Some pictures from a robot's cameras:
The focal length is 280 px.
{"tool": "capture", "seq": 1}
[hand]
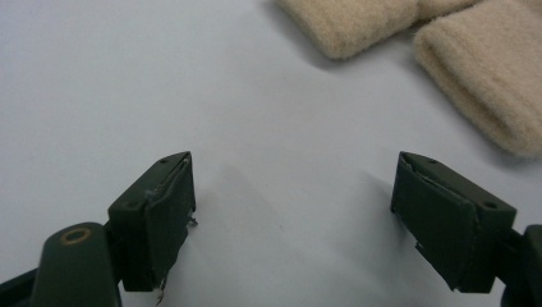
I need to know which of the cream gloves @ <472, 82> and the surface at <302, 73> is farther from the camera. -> The surface at <302, 73>, by depth.
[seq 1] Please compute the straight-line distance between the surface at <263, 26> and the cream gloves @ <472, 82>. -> Around 0.106m.
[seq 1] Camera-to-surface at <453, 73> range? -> The camera is 0.122m from the surface at <453, 73>.
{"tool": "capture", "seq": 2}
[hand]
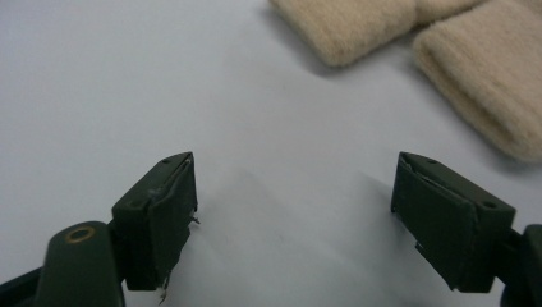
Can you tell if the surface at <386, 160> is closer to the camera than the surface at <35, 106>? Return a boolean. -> True
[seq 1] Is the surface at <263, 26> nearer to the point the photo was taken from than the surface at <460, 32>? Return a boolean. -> False
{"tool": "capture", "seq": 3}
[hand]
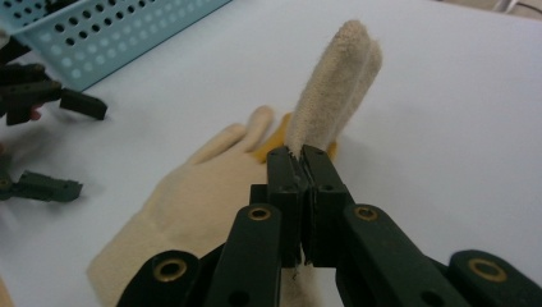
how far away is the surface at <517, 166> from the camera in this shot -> The depth is 0.207m.
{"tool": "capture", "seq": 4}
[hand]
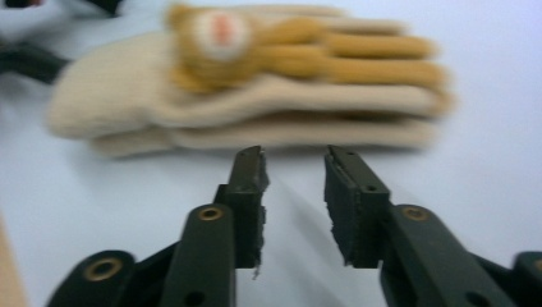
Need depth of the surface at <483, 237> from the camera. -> That's 0.118m.
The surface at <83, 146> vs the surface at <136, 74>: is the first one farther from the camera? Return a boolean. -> True
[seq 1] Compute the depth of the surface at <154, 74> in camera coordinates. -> 0.138m from the camera.
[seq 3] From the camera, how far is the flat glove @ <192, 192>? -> 0.212m.
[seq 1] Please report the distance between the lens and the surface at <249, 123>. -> Approximately 0.124m.
